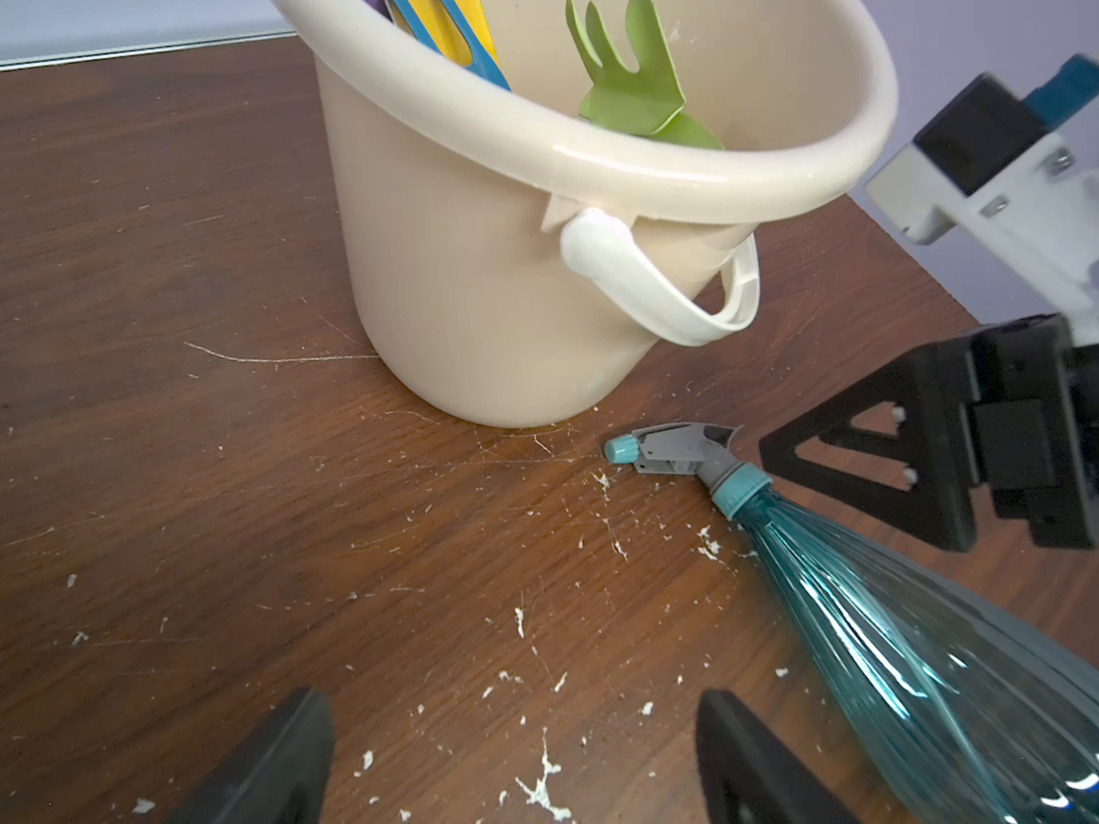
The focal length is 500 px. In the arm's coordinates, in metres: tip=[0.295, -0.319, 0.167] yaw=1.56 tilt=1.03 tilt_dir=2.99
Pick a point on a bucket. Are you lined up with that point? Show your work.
Bucket: at (474, 211)
Going straight down, the gripper lands at: (428, 719)
Gap right in the picture ≈ -0.011 m (as if seen from straight overhead; perspective puts the point's pixel right of the landing spot)
Gap up in the picture ≈ 0.116 m
Picture right, in the arm's axes = (cos(yaw), sin(yaw)) = (cos(1.56), sin(1.56)) = (0.011, 1.000)
Picture up, in the arm's axes = (-sin(yaw), cos(yaw)) = (-1.000, 0.011)
Move = gap right × picture right + gap up × picture up = -0.011 × (0.011, 1.000) + 0.116 × (-1.000, 0.011) = (-0.116, -0.010) m
New position = tip + move = (0.295, -0.319) + (-0.116, -0.010) = (0.179, -0.329) m
Distance to move = √((-0.116)² + (-0.010)²) = 0.116 m
Lined up (within 0.02 m)? 0.116 ≥ 0.02, so no
